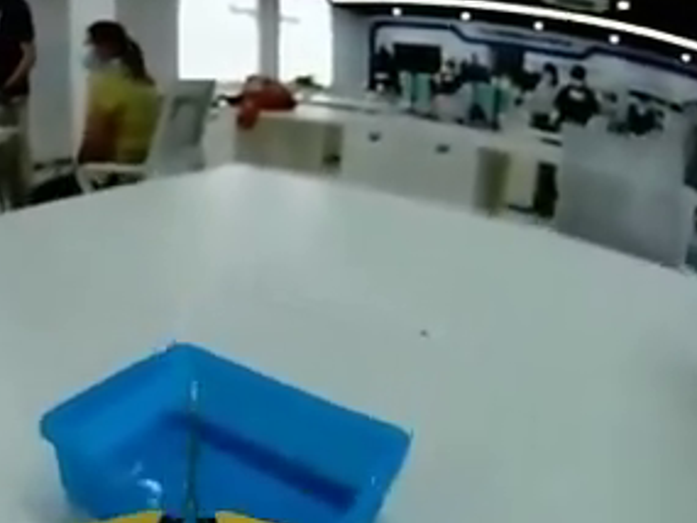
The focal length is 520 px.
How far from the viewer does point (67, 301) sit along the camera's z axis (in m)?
0.462

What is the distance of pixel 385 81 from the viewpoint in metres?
5.568

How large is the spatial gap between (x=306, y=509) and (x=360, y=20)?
6040mm

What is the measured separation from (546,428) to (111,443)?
0.322 m

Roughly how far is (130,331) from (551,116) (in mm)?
5113

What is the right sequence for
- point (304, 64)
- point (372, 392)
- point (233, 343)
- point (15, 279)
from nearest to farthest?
point (372, 392) → point (233, 343) → point (15, 279) → point (304, 64)

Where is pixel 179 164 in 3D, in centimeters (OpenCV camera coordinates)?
(-66.5, -39.2, 197.5)

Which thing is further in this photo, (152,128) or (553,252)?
(152,128)

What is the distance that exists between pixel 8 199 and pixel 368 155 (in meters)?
1.901

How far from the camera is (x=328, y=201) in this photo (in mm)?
956

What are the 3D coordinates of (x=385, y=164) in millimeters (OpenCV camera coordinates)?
(213, -513, 2786)

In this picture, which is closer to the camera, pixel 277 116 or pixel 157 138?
pixel 157 138

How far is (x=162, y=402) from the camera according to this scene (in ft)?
1.026

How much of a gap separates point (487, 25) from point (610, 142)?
14.185ft

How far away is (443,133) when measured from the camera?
8.790ft

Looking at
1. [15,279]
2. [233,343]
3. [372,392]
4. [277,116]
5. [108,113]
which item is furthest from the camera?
[277,116]

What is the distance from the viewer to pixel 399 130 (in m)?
2.729

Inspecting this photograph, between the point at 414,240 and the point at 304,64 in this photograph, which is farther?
the point at 304,64

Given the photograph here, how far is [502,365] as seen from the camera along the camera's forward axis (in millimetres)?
466

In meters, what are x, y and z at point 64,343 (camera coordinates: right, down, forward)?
(-0.239, 0.072, 0.390)

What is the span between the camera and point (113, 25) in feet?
5.968

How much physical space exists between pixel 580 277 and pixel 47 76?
4811 mm

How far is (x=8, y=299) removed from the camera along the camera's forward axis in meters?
0.446
